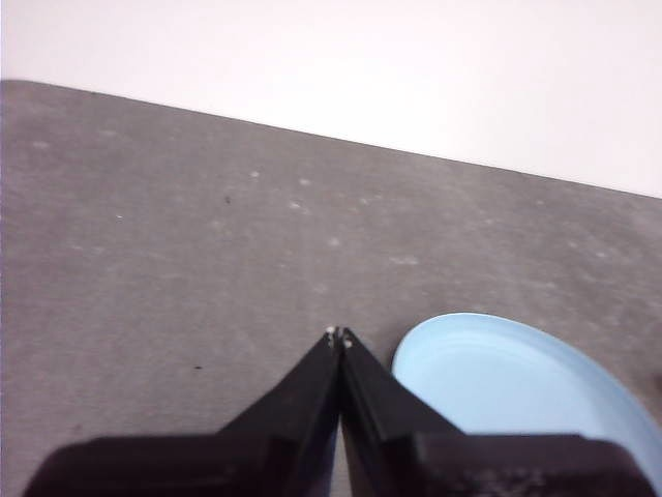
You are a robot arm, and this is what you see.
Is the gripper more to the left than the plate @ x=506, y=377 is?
Yes.
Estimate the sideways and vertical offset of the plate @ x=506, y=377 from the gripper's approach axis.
136 millimetres to the right and 159 millimetres down.
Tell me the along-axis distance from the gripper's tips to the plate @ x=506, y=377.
207 millimetres.
